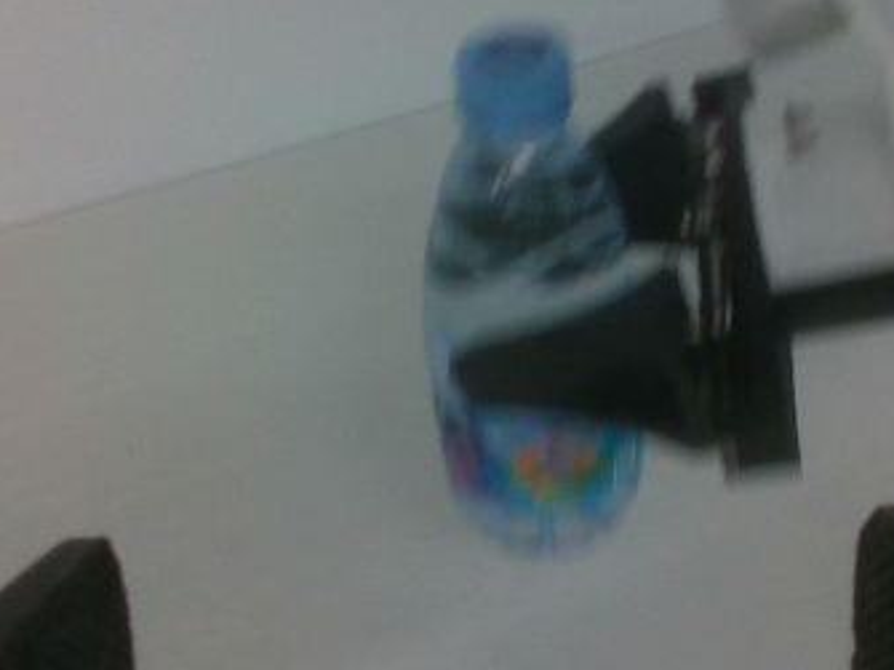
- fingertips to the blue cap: right by 9 mm, up by 14 mm, forward by 235 mm
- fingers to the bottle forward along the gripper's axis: 216 mm
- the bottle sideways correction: right by 14 mm
